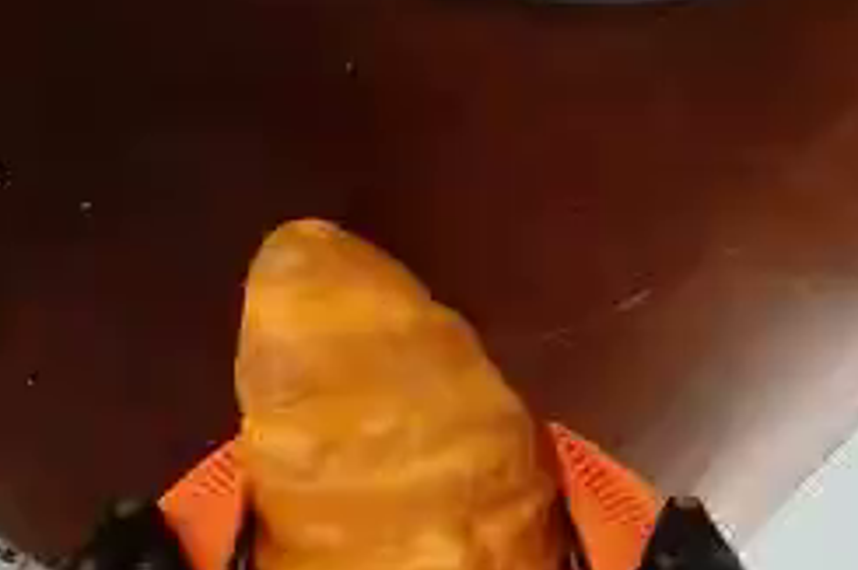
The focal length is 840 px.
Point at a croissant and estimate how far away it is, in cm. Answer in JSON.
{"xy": [393, 456], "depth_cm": 15.0}
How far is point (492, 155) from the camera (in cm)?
23.3
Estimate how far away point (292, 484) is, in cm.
15.3
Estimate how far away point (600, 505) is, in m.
0.161
